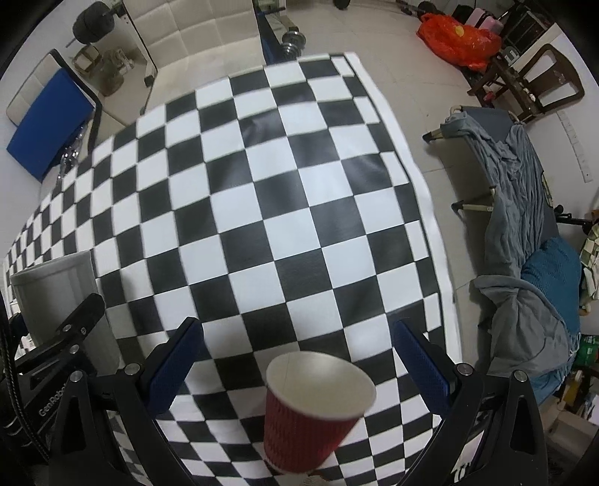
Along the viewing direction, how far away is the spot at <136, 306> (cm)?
20 centimeters
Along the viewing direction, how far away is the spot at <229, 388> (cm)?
20 centimeters
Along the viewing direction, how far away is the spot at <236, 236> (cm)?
21 centimeters
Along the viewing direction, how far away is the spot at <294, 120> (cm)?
22 centimeters
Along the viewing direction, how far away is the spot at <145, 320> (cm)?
20 centimeters
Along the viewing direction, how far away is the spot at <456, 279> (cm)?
97 centimeters
